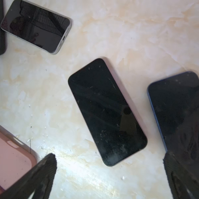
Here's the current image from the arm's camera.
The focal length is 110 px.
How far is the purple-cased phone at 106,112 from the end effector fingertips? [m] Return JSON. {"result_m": 0.082}
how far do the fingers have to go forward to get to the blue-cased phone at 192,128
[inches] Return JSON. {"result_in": 1.9}
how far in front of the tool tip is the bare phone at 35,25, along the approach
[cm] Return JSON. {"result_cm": 19.4}
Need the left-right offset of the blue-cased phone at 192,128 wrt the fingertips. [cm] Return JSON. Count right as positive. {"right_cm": 11.2}
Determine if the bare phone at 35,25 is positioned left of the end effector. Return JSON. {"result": true}
